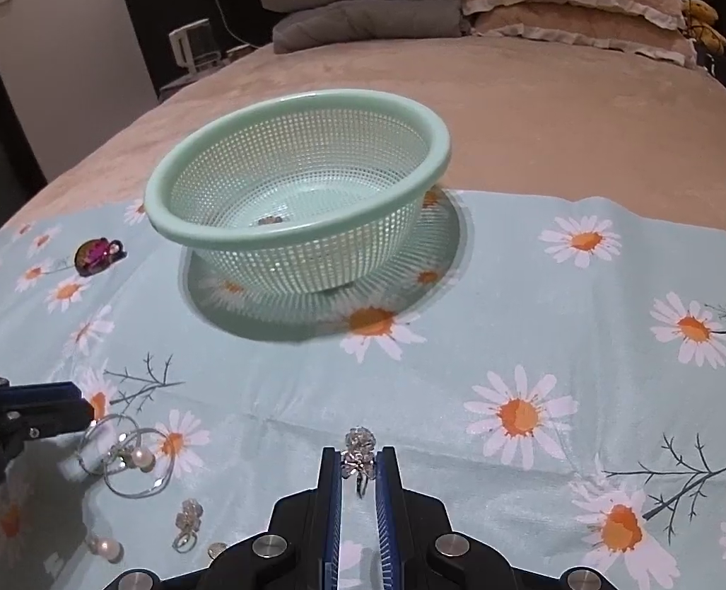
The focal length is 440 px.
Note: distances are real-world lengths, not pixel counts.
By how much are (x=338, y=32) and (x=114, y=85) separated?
129.7cm

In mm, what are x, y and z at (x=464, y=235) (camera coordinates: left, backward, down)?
(-71, -301, -43)

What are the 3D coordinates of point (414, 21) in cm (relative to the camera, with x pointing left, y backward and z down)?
(-15.2, -107.6, -79.8)

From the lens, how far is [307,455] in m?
0.195

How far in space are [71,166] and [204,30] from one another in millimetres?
837

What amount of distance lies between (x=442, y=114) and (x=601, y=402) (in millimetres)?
422

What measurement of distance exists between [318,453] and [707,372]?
8.44 inches

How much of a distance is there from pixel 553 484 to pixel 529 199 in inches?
8.77

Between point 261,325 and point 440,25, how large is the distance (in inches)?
46.01

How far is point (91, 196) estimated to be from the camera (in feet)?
1.751

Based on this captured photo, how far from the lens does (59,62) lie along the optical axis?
1.390 metres

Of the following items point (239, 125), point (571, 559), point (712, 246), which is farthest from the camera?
point (239, 125)

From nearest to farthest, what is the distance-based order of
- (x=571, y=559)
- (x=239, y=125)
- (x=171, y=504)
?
(x=571, y=559) → (x=171, y=504) → (x=239, y=125)

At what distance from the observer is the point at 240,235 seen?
0.209m

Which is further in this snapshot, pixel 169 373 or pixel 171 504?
pixel 169 373

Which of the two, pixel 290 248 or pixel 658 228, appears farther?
pixel 658 228

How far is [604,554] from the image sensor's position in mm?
137

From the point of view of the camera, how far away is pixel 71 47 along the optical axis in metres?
1.423

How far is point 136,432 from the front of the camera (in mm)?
215

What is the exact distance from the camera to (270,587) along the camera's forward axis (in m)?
0.062

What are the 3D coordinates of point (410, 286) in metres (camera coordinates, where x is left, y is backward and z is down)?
(-0.030, -0.273, -0.005)

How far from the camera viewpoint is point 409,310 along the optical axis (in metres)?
0.257
